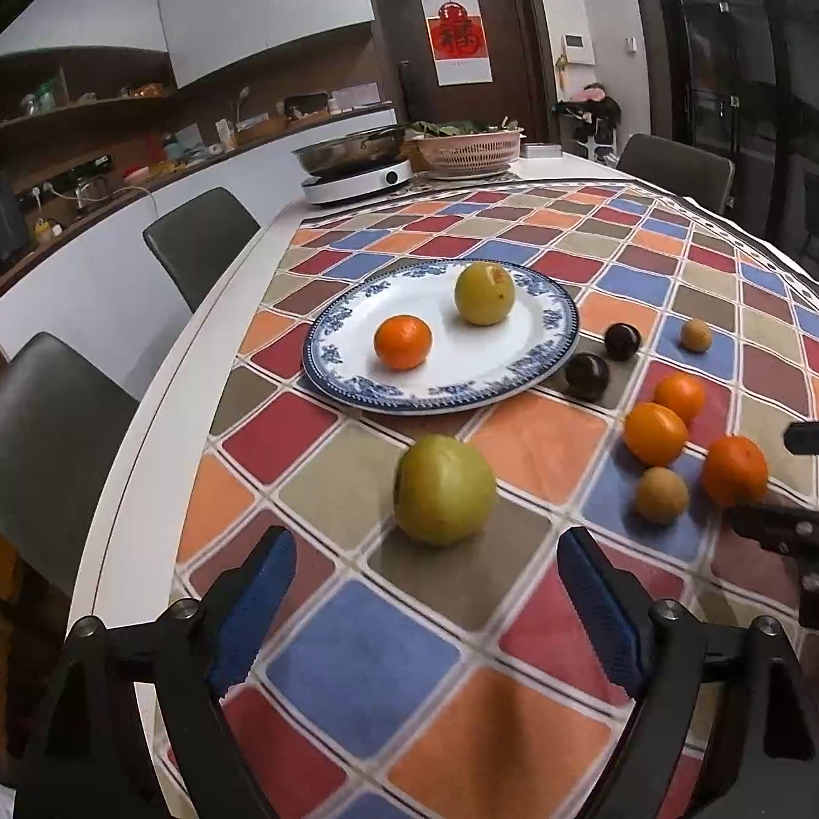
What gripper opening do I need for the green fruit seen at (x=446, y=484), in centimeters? About 4.5 cm across.
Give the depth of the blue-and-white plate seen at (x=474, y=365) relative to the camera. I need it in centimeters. Approximately 26.4 cm.
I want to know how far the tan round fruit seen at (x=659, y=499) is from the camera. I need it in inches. About 6.1 in from the camera.
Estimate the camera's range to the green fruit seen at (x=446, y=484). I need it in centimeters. Its depth is about 15.4 cm.
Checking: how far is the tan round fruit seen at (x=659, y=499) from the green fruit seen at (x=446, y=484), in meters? Around 0.101 m.
